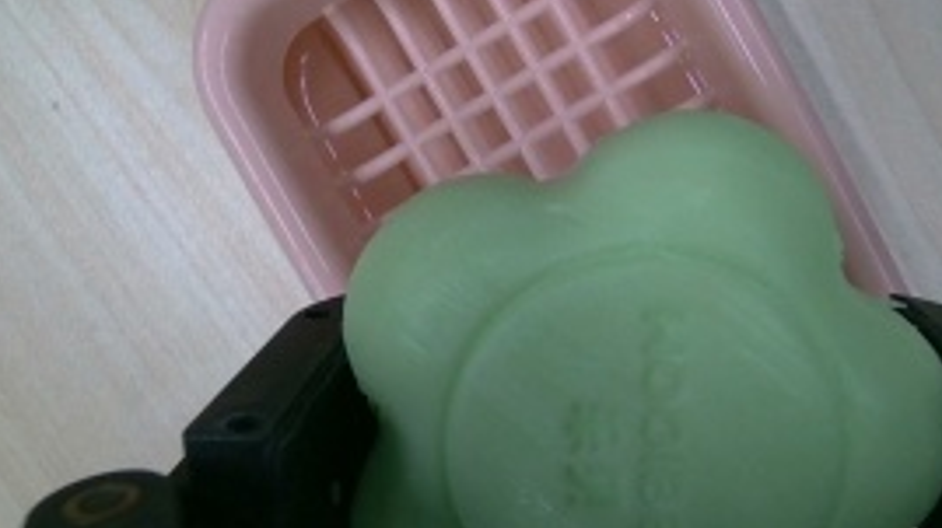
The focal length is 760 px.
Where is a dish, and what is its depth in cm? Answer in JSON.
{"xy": [499, 57], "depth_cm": 14.0}
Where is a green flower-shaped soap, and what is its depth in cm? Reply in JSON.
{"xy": [639, 424], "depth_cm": 6.7}
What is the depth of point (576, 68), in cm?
14.0
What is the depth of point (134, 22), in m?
0.155
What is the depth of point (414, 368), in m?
0.070
